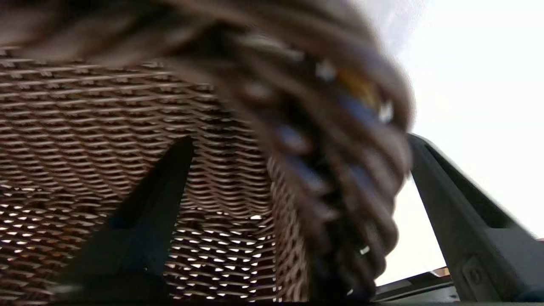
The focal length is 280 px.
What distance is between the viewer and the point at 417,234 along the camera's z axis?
25.4 cm

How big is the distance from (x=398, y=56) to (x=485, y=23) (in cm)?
4.7

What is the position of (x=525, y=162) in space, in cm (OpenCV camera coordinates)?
(19.6, 0.6, 21.2)

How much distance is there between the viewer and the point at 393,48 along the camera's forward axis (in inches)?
6.77

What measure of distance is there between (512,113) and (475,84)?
0.038m

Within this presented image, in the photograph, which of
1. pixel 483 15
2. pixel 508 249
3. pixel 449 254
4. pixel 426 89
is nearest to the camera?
pixel 508 249

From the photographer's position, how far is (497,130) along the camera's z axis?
0.199 metres

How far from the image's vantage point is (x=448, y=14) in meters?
0.158

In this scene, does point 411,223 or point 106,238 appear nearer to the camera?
point 106,238

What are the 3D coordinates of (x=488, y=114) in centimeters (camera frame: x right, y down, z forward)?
(15.2, -2.9, 19.2)

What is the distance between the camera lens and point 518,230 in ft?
0.243

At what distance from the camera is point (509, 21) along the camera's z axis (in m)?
0.156

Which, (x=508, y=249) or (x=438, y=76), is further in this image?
(x=438, y=76)

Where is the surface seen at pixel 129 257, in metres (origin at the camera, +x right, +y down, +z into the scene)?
(-0.037, 0.026, 0.070)

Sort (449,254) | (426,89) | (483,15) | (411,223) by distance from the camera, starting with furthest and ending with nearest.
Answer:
(411,223) → (426,89) → (483,15) → (449,254)

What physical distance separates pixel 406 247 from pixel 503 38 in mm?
188

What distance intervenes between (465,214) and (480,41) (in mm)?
138

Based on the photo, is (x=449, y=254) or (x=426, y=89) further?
(x=426, y=89)

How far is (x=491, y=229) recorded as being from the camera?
0.075m

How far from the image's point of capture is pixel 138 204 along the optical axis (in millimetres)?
86

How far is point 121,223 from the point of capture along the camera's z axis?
0.261ft
